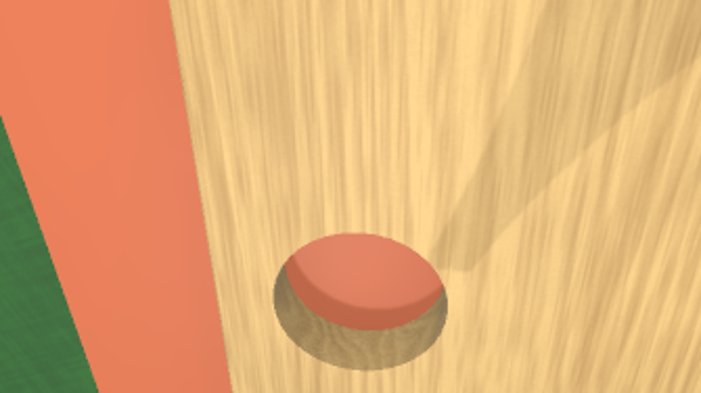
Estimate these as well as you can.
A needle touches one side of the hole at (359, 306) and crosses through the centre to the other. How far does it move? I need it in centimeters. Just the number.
4.5
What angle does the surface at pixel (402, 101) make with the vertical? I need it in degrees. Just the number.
90
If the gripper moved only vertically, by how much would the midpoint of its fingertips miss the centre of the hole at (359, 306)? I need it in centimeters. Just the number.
1.7
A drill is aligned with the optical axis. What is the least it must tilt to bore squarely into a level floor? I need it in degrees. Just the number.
30
